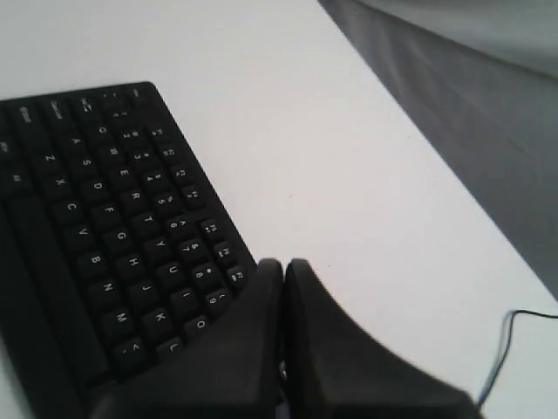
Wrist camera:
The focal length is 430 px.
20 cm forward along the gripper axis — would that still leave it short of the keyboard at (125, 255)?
Nope
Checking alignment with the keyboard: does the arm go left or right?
Left
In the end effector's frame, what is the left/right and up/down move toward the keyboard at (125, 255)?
9.2 cm to the left, 5.3 cm down
